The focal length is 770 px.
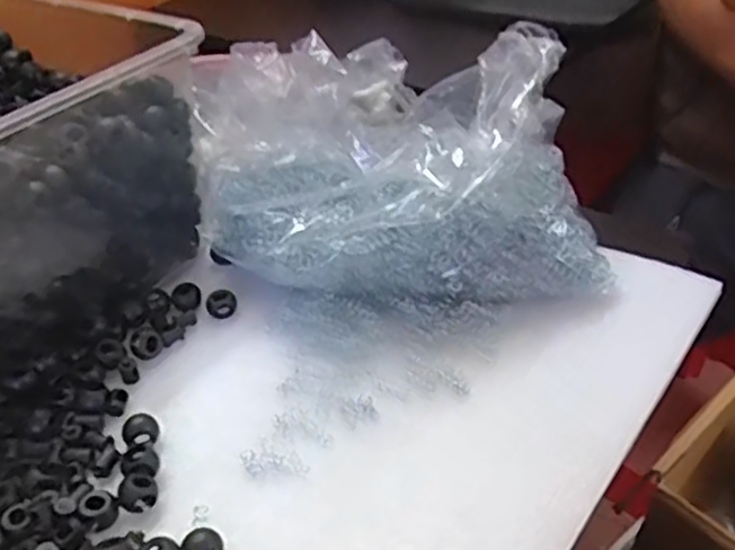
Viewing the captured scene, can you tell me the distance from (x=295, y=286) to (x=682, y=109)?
48.5 cm

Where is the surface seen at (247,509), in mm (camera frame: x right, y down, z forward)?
(-54, 105, 344)

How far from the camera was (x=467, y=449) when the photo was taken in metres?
0.368

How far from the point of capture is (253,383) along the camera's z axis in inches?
16.06

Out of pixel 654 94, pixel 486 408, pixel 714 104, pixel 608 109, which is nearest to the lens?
pixel 486 408

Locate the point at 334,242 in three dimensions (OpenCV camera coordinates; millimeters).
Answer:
(-18, -17, 415)

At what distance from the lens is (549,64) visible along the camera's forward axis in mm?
414

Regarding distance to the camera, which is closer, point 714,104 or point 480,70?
point 480,70

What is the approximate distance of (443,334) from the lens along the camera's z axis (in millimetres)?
418

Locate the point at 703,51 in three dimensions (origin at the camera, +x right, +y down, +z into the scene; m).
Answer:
(0.281, -0.187, 0.644)

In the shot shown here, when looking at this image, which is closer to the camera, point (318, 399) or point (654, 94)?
point (318, 399)

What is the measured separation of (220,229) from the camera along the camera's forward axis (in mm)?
453

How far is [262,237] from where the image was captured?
0.442 m

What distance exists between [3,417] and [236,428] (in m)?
0.115

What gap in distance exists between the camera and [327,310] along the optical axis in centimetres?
43.3

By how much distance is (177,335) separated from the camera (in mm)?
435

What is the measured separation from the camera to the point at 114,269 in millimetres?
445

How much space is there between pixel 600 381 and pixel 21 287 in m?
0.307

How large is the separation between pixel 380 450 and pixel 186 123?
0.712ft

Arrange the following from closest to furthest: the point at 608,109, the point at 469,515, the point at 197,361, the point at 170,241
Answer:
the point at 469,515 < the point at 197,361 < the point at 170,241 < the point at 608,109

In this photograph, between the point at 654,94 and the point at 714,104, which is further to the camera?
the point at 654,94

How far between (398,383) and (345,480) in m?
0.063

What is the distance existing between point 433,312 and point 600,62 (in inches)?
20.37
